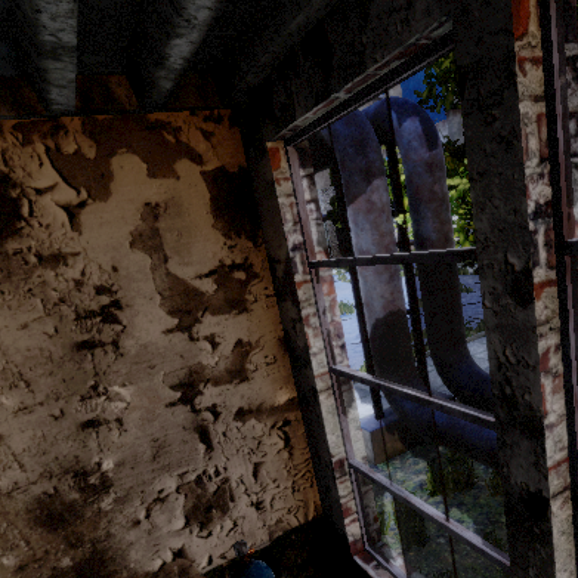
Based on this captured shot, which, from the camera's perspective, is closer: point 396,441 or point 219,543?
point 219,543

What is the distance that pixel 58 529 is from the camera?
316cm

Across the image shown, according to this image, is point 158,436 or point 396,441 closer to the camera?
point 158,436

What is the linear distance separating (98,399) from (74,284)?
767mm

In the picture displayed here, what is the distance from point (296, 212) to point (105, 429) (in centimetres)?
196

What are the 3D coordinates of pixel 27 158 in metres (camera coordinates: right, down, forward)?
(-1.52, -0.73, 3.14)

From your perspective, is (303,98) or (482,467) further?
(482,467)

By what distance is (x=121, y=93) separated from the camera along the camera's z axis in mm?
3215

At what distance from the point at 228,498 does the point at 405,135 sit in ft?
17.2

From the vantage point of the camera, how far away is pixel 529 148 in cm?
149

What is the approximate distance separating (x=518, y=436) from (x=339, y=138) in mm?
5221

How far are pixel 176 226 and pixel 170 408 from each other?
50.4 inches

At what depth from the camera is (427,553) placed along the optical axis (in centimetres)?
483

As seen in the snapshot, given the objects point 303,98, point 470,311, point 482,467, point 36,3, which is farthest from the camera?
point 470,311

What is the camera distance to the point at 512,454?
173 centimetres

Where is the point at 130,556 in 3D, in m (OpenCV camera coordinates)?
(-1.13, 1.94, 3.32)

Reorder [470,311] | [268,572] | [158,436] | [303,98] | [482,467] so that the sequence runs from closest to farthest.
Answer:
[303,98]
[268,572]
[158,436]
[482,467]
[470,311]

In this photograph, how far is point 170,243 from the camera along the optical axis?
345 cm

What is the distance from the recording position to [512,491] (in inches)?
69.5

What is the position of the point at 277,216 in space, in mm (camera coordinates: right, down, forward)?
(-59, -470, 3364)

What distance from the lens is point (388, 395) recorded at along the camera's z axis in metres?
6.45

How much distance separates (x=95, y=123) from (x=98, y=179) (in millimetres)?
336

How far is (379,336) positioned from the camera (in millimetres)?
6407
